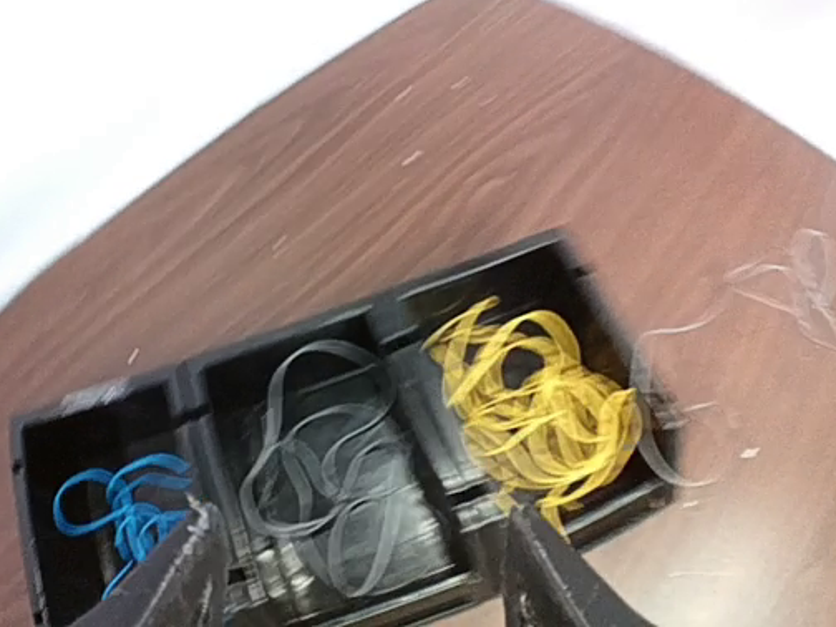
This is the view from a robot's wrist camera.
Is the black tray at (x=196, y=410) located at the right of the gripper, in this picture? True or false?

False

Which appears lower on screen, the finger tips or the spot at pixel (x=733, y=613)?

The spot at pixel (x=733, y=613)

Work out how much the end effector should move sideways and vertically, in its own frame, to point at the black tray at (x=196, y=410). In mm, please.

90 mm to the left and 111 mm down

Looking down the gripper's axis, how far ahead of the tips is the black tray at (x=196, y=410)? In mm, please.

158 mm

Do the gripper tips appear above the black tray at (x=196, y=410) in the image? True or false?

False

